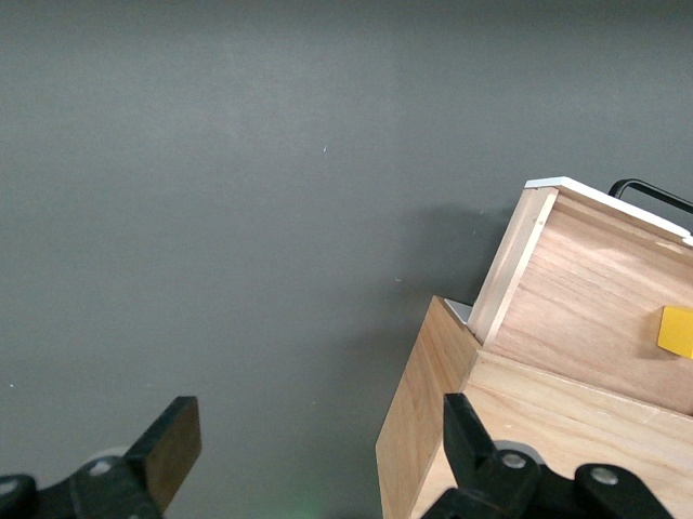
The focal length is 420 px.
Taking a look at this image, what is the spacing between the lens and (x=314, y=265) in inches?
23.34

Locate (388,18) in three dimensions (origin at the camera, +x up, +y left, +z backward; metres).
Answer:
(0.311, -0.049, -0.527)

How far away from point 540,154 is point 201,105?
1.494ft

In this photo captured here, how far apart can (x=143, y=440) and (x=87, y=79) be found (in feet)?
1.913

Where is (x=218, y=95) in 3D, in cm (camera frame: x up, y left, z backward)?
(22.0, 17.2, -54.5)

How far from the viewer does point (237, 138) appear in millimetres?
556

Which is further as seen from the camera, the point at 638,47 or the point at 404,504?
the point at 638,47

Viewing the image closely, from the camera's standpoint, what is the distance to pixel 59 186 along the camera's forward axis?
567mm

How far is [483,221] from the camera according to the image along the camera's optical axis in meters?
0.581

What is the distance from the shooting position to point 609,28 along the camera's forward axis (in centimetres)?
53.1

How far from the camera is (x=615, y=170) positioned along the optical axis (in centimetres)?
56.8

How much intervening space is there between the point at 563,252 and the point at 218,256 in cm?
44.2

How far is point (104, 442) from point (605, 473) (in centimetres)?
74.6

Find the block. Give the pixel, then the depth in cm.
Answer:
(677, 332), 46.0 cm

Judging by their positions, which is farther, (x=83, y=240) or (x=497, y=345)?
(x=83, y=240)

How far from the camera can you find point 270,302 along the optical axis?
604mm

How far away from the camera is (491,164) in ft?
1.855

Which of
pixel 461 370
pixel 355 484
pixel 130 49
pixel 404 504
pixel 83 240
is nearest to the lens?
pixel 461 370
